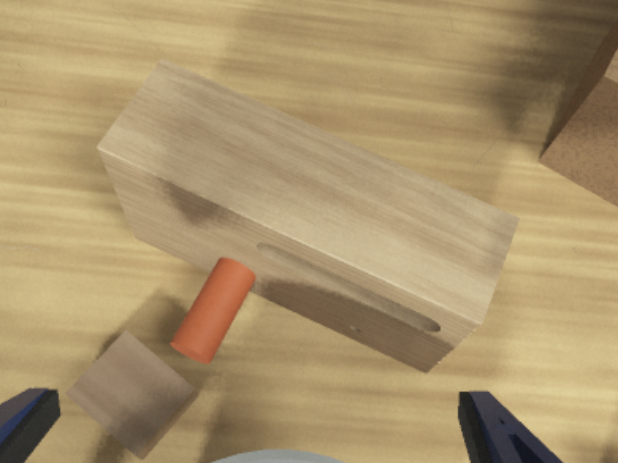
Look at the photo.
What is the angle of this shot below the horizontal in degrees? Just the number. 66
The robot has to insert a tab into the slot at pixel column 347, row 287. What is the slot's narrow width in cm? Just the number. 1.2
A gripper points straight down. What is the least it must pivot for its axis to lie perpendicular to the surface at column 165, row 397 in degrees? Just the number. 0
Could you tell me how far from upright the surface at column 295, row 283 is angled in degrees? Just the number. 0
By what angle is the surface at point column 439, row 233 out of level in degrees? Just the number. 0
